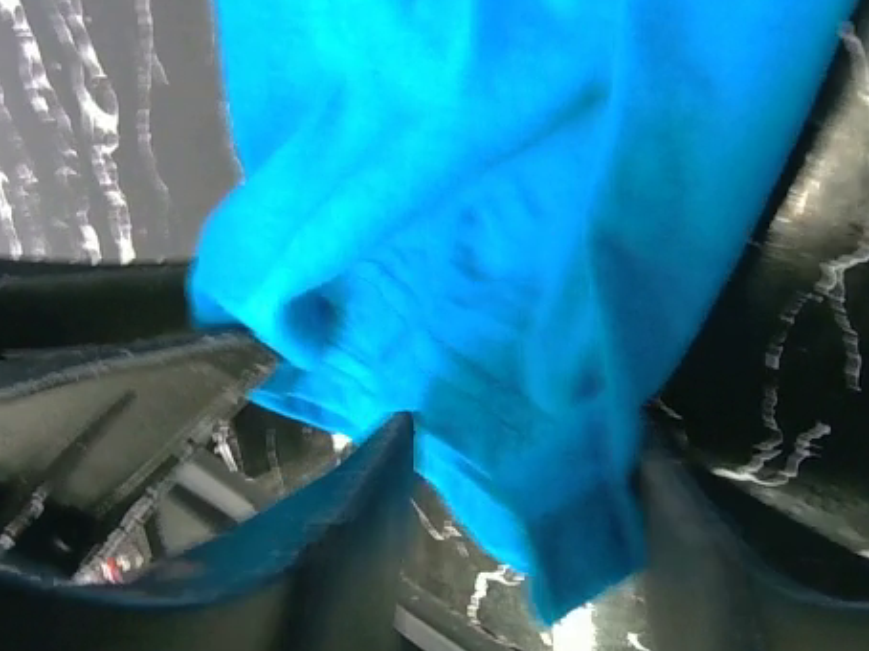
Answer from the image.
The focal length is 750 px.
Prompt: Distance of the blue cloth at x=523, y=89 from the gripper fingertips? In cm, please. No need to be exact. Return JSON.
Response: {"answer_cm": 7}

